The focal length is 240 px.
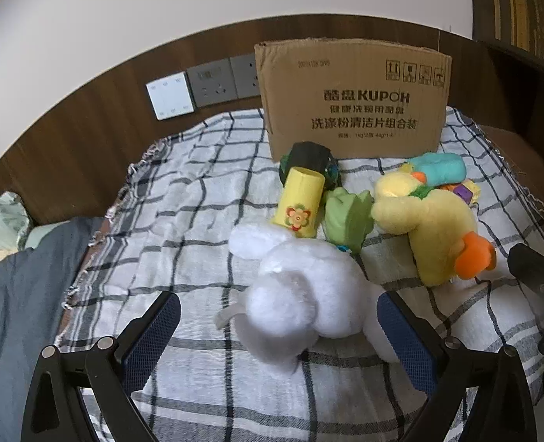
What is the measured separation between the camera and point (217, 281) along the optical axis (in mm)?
197

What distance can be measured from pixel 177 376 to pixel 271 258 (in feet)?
0.386

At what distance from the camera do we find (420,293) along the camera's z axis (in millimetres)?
159

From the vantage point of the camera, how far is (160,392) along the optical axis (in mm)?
133

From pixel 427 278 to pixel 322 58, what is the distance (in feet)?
0.741

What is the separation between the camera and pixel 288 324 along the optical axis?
0.369ft

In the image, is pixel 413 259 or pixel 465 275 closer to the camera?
pixel 465 275

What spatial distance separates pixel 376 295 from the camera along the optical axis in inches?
5.40

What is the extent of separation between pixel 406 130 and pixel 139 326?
316 millimetres

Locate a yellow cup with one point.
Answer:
[300, 210]

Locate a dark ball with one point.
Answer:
(308, 159)

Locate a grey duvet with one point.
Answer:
[5, 311]

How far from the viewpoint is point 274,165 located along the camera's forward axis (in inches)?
11.34

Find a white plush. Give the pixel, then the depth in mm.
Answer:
[304,295], 119 mm

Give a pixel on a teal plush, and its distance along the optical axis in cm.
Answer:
[436, 169], 20.7 cm

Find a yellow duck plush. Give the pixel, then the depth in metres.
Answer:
(429, 221), 0.146 metres

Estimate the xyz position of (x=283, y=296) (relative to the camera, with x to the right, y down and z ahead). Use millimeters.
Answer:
(5, 38, 116)

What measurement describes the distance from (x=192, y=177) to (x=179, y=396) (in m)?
0.253

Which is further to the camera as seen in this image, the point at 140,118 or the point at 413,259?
the point at 140,118

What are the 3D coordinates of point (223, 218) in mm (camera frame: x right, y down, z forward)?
(-51, -3, 249)

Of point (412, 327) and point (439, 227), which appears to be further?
point (439, 227)

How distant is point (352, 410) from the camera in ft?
0.367

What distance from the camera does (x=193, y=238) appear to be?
0.770 ft
